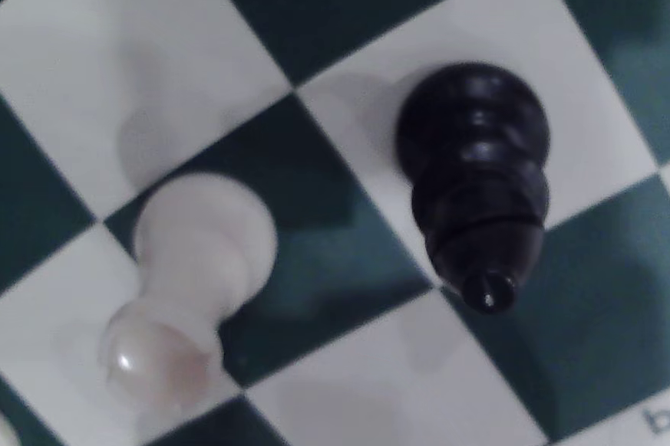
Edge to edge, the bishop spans 1.7 centimetres.
